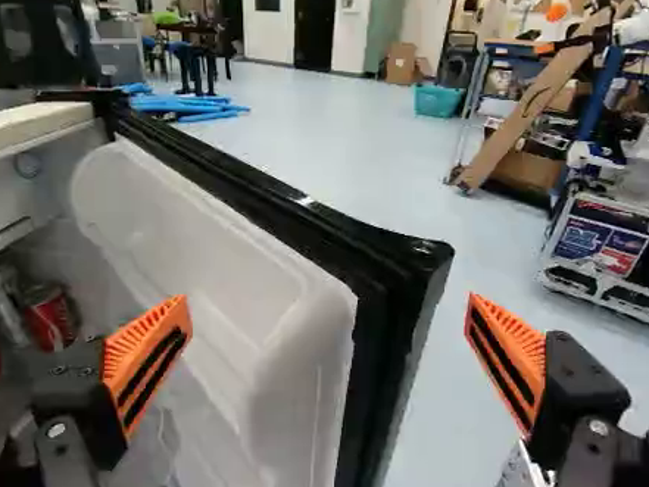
Give me the range from the camera to the point at 59,13. Measure in centimeters.
143 centimeters
Please report the distance between the lens and the printed panel at 598,246. Measure in centimeters.
129 centimeters
What depth would a depth sensor at the camera report for the point at 496,137, in centimeters?
207 centimeters
Give the depth of the point at 568,261 relative to the camera. Measure in centimeters.
136 centimeters
In this picture, how far from the camera is the point at 481,271, in centimeters?
157 centimeters
Is the point at 72,465 out past 6 centimeters from the camera? Yes or no?
yes
